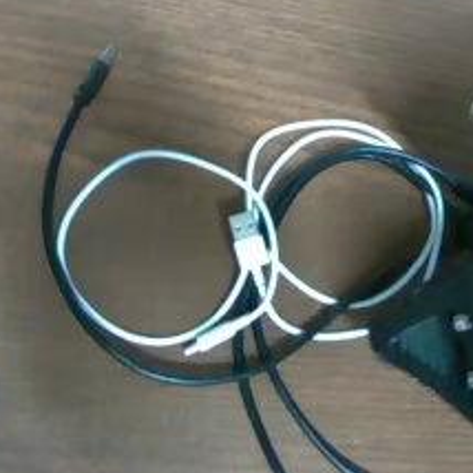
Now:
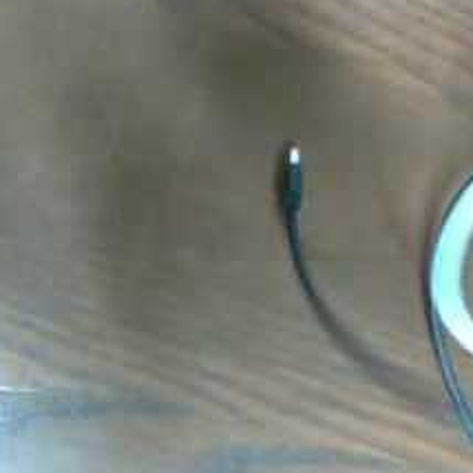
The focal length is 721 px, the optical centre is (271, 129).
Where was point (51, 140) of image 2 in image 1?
out of view
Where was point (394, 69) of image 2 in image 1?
[212, 163]
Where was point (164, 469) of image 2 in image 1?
out of view
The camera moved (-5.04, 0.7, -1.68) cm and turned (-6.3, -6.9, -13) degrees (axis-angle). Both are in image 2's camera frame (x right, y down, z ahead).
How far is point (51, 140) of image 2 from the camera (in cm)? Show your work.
Same point in image 1: out of view, so can't triangulate
Depth ≈ 32.8 cm
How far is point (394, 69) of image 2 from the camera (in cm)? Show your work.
Same point in image 1: (212, 163)
Lens distortion: small
Without the rotation = (212, 163) rotated by (6.3, 6.9, 13) degrees = (301, 80)
Shift in x = 301 − 394 = -93 px
Pixels from centre = 301 − 271 = 30 px
Depth = (focal length × move right − pixels from centre × move ahead) ÷ shift = (721 × (-5.04) − 30 × (-1.68)) ÷ (-93) = (-3633.84 − (-50.4)) ÷ (-93) = -3583.44 ÷ (-93) = 38.5 cm
